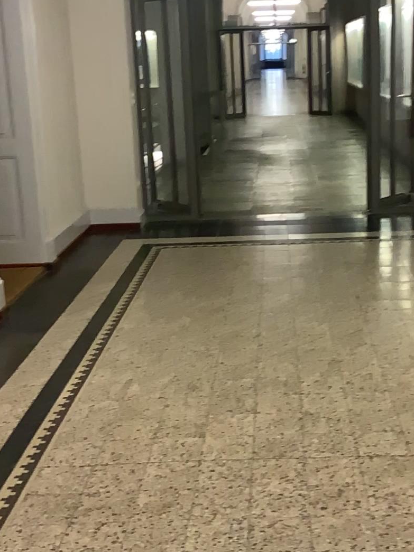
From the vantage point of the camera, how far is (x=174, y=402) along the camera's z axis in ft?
12.4

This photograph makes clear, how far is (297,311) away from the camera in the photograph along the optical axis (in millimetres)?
4908

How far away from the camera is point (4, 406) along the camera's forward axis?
3.81 meters

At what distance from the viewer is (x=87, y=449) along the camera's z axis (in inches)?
133

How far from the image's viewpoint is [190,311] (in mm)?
5013

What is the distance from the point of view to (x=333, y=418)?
3527 mm

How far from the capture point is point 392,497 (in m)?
2.89

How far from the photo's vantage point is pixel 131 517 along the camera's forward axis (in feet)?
9.44
